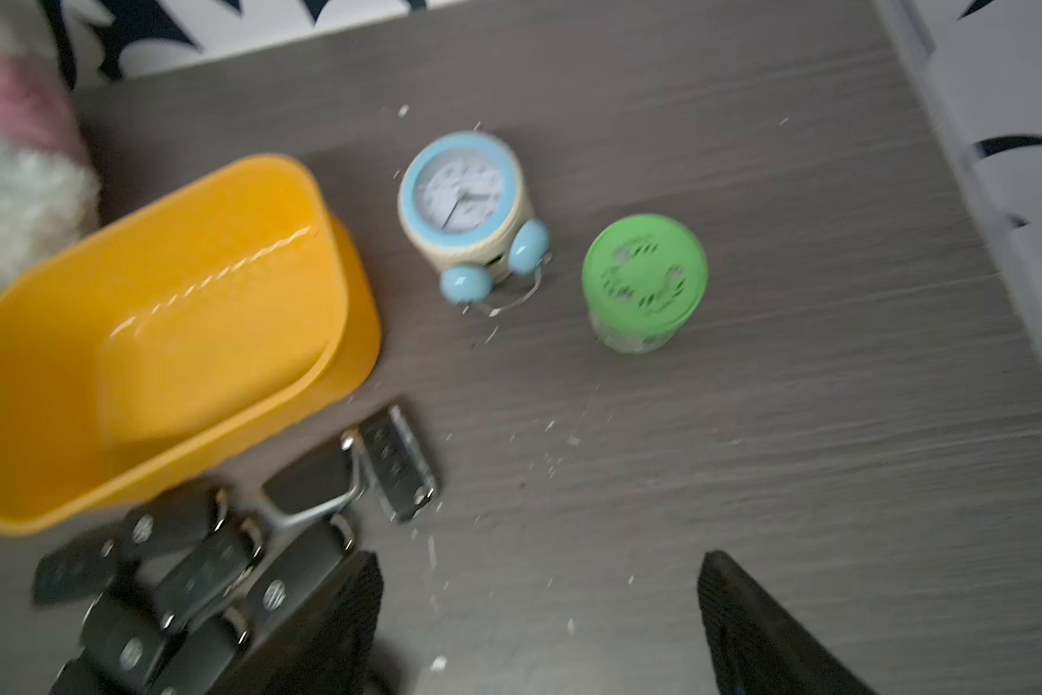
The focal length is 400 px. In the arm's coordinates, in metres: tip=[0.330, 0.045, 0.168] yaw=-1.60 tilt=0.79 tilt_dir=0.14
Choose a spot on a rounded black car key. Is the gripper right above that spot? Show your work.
Rounded black car key: at (124, 644)
Where the gripper would land: (597, 513)
Gap right in the image ≈ -0.298 m
Gap up in the image ≈ -0.075 m
Image right, in the arm's axes = (cos(yaw), sin(yaw)) = (cos(-1.60), sin(-1.60)) = (-0.029, -1.000)
Image up, in the arm's axes = (-sin(yaw), cos(yaw)) = (1.000, -0.029)
Move = gap right · image right + gap up · image up = -0.298 · (-0.029, -1.000) + (-0.075) · (1.000, -0.029) = (-0.066, 0.300) m
New position = tip + move = (0.330, 0.045) + (-0.066, 0.300) = (0.264, 0.345) m
Length of the move = √((-0.066)² + 0.300²) = 0.307 m
Lined up (within 0.02 m)? 0.307 ≥ 0.02, so no
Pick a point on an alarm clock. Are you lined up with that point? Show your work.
Alarm clock: at (471, 225)
Where the gripper would land: (597, 513)
Gap right in the image ≈ -0.072 m
Gap up in the image ≈ 0.163 m
Image right, in the arm's axes = (cos(yaw), sin(yaw)) = (cos(-1.60), sin(-1.60)) = (-0.029, -1.000)
Image up, in the arm's axes = (-sin(yaw), cos(yaw)) = (1.000, -0.029)
Move = gap right · image right + gap up · image up = -0.072 · (-0.029, -1.000) + 0.163 · (1.000, -0.029) = (0.165, 0.067) m
New position = tip + move = (0.330, 0.045) + (0.165, 0.067) = (0.495, 0.112) m
Length of the move = √(0.165² + 0.067²) = 0.178 m
Lined up (within 0.02 m)? 0.178 ≥ 0.02, so no
